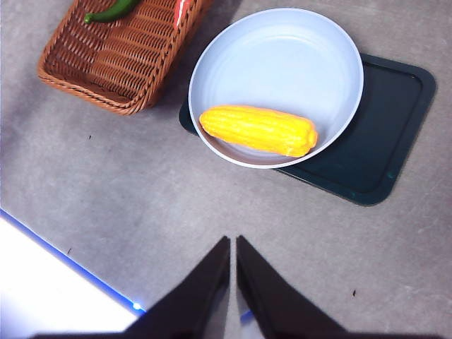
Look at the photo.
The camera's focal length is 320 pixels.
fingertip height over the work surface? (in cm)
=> 23.3
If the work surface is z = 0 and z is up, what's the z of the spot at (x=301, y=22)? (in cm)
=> 2.3
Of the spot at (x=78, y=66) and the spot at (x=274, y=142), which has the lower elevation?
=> spot at (x=78, y=66)
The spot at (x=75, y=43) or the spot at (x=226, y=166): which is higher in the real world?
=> spot at (x=75, y=43)
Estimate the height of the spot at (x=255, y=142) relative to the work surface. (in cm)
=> 4.2
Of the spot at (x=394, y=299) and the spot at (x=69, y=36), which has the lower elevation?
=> spot at (x=394, y=299)
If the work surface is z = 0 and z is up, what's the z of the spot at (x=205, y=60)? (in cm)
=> 3.0
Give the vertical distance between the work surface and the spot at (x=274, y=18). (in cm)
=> 2.5
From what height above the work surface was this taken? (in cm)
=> 35.4
